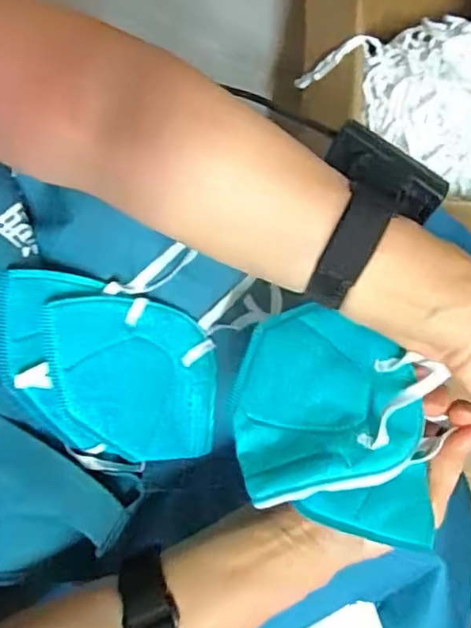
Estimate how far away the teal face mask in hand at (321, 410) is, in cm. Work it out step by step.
Endpoints: (329, 308), (331, 528)
Actual size ≈ 12.7 cm
Apparent size = sqrt((331 - 329)^2 + (528 - 308)^2) = 220 px
Focal length ≈ 620 px
Distance = focal length * actual size / apparent size = 620 * 12.7 / 220 = 35.8 cm
